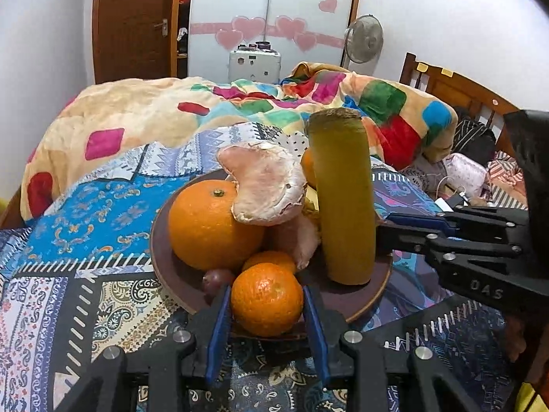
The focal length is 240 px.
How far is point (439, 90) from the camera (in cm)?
100.6
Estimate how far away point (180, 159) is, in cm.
39.2
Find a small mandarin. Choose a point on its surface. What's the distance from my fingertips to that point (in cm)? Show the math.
Where the fingertips would meet: pixel (268, 293), depth ≈ 13.1 cm
Small mandarin: pixel (266, 298), depth ≈ 10.4 cm
Forward = object depth - fingertip depth = 10.4 - 13.1 = -2.7 cm
Right of the fingertips ≈ -0.1 cm
Down from the fingertips ≈ -0.5 cm
Distance = √(forward² + right² + down²) = √((-2.7)² + (-0.1)² + (-0.5)²) = 2.7 cm
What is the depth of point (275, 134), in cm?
42.3
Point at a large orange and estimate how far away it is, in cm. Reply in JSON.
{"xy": [212, 226], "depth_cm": 13.5}
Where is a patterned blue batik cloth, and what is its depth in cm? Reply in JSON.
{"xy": [84, 259], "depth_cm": 16.5}
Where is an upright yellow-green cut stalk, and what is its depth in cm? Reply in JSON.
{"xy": [343, 201], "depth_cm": 13.3}
